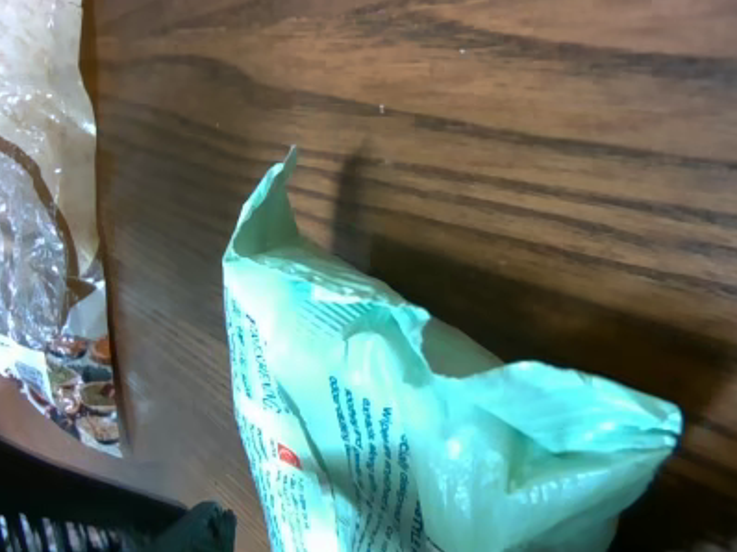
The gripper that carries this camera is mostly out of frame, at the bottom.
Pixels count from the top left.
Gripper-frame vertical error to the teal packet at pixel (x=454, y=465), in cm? up: 2.7
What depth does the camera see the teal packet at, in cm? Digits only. 6.9
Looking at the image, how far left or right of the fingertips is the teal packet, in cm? right: 0.5
